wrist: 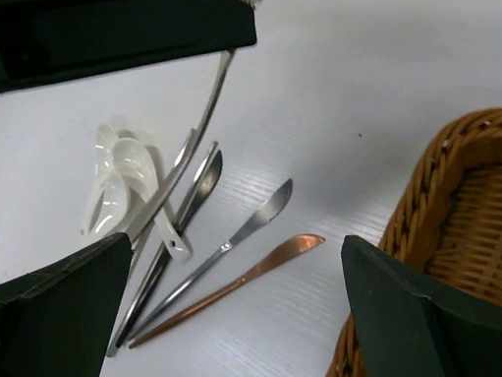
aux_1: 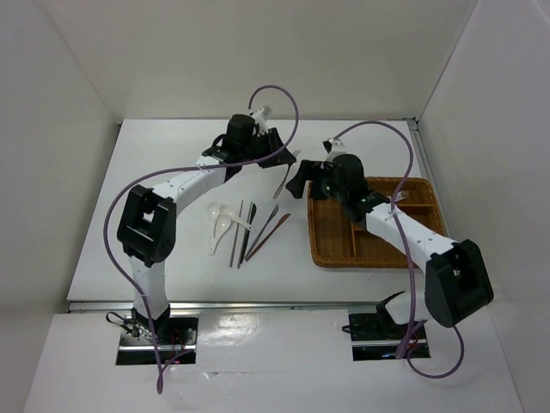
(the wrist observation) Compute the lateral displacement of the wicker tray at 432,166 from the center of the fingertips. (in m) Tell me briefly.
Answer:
About 0.107m right.
